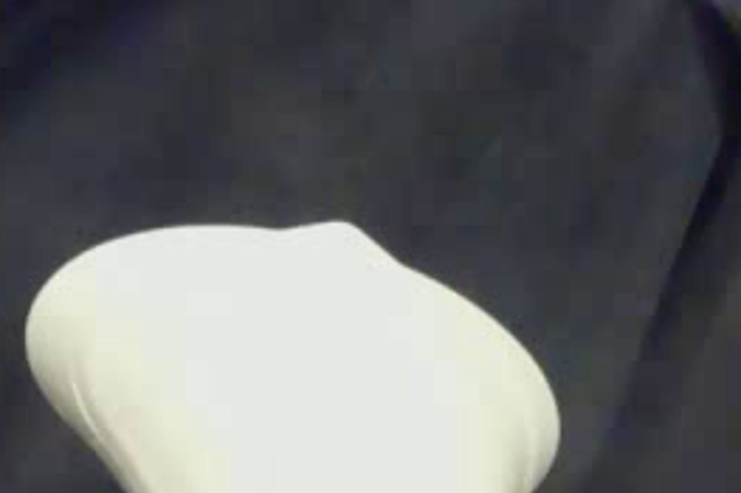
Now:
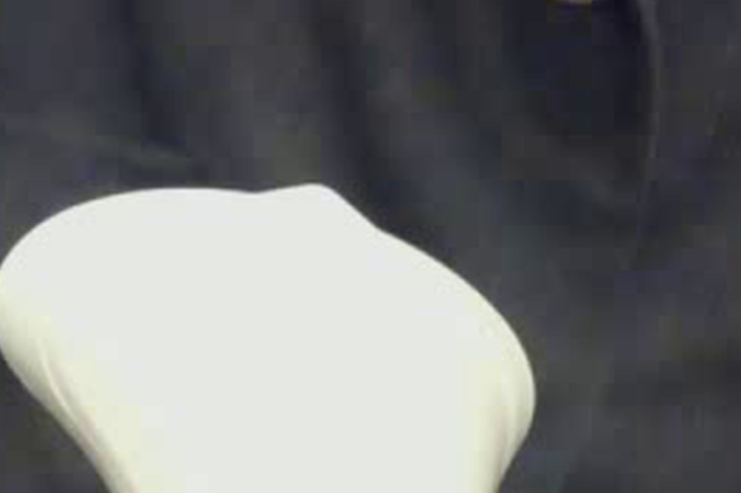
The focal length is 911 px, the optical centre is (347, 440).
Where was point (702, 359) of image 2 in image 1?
out of view
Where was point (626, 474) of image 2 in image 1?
out of view
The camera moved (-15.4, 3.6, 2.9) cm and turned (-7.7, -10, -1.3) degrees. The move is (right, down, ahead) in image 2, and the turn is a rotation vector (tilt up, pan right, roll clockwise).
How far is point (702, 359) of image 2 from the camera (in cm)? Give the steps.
In image 1: out of view, so can't triangulate
Estimated depth ~ 20.2 cm
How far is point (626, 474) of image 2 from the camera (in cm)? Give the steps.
In image 1: out of view, so can't triangulate
Estimated depth ~ 21.6 cm
